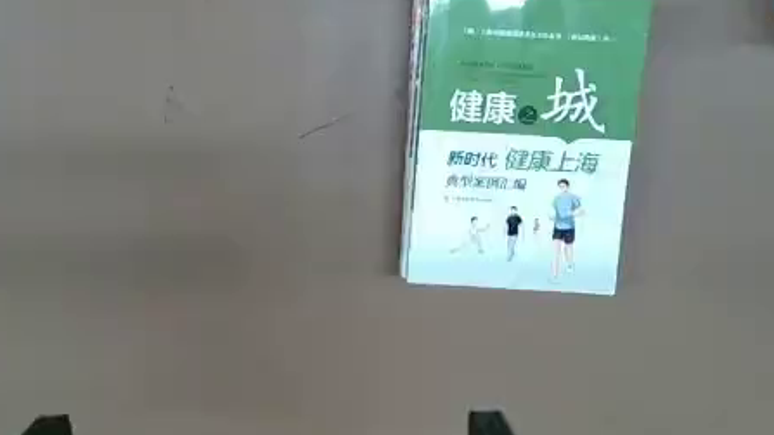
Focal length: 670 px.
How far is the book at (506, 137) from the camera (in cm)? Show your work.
Actual size ≈ 17.9 cm
Edges: (407, 132), (630, 144)
Size in the image = sqrt((630 - 407)^2 + (144 - 132)^2) = 223 px
Distance from the camera = focal length * actual size / size in the image = 670 * 17.9 / 223 = 53.8 cm
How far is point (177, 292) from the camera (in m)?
0.595
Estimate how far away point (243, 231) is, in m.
0.587
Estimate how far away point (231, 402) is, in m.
0.611
